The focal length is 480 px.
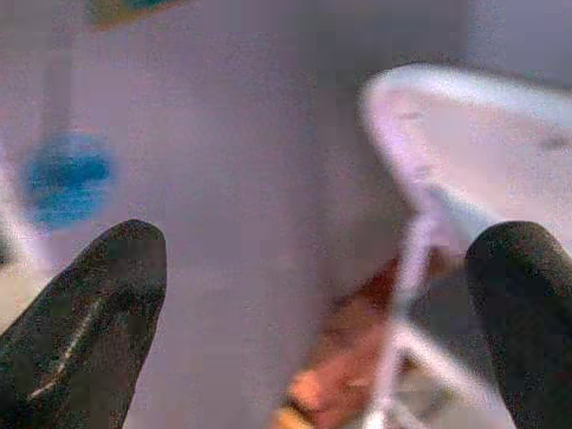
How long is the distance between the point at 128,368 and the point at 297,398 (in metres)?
0.861

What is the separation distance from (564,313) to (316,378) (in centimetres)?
79.0

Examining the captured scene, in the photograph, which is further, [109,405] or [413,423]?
[413,423]

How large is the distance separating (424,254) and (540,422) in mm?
554

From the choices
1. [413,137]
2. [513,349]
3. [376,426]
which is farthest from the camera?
[376,426]

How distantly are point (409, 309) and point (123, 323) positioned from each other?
22.94 inches

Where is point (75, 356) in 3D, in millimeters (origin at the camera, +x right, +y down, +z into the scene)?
(-29, 19, 63)

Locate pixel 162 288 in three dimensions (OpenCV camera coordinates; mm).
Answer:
(-26, 16, 100)

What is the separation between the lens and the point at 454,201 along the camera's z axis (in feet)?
1.600

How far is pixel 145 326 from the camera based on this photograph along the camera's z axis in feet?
0.290

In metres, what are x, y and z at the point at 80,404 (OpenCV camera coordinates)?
(-0.029, 0.027, 0.065)

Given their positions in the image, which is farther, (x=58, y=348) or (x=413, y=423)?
(x=413, y=423)

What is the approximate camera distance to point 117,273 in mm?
77

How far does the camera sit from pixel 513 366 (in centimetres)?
8.3

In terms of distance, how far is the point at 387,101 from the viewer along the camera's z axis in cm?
42.6

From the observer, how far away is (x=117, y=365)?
2.97 inches

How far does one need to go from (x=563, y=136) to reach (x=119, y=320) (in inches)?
11.32

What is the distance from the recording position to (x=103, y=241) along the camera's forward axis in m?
0.084

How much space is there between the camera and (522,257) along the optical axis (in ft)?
0.274

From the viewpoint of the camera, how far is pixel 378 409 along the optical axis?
748 mm

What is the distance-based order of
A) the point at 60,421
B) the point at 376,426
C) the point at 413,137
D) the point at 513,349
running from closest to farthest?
1. the point at 60,421
2. the point at 513,349
3. the point at 413,137
4. the point at 376,426

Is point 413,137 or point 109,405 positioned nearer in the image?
point 109,405

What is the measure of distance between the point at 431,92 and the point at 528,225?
0.289m
